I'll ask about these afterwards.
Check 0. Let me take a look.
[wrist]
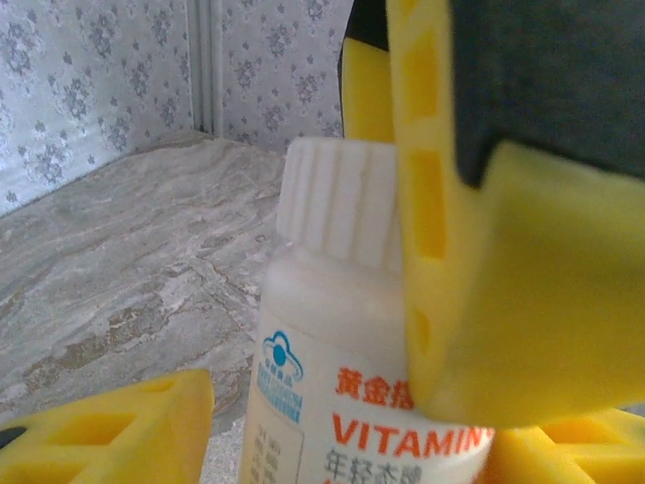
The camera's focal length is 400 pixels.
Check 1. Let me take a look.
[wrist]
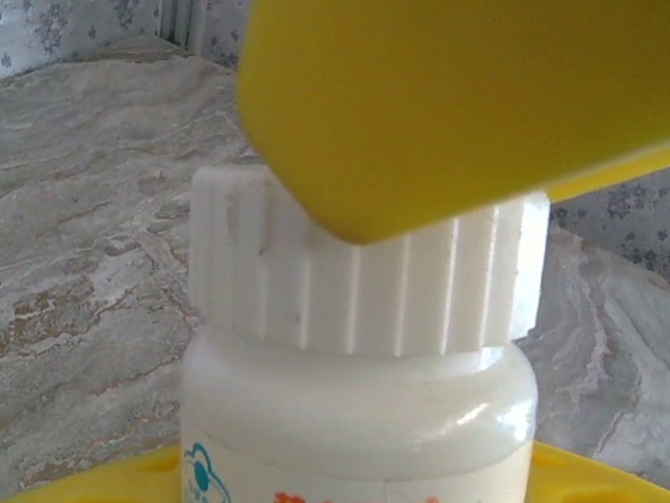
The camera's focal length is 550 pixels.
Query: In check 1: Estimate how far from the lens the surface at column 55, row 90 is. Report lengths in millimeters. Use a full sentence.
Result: The estimated depth of the surface at column 55, row 90 from the camera is 525 mm.
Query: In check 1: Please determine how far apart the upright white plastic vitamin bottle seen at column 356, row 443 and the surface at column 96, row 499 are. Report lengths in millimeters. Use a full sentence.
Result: The 3D distance between the upright white plastic vitamin bottle seen at column 356, row 443 and the surface at column 96, row 499 comes to 38 mm.
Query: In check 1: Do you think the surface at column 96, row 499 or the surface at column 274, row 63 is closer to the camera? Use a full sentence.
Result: For the surface at column 96, row 499 versus the surface at column 274, row 63, closer to the camera is the surface at column 274, row 63.
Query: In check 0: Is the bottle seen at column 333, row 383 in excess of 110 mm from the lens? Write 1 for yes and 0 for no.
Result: 0
